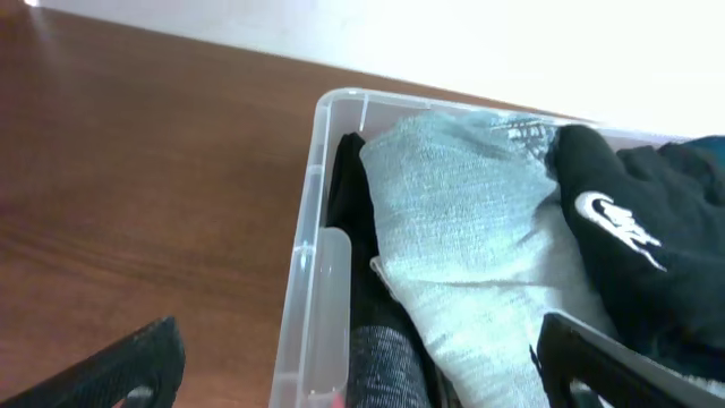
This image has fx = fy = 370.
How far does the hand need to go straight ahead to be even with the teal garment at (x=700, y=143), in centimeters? Roughly 17.5 cm
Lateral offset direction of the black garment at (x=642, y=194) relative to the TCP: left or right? Right
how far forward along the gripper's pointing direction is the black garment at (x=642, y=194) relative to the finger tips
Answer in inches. Roughly 3.9 in
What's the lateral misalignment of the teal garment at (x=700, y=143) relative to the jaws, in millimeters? Right: 233 mm
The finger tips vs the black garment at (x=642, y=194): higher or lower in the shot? Lower
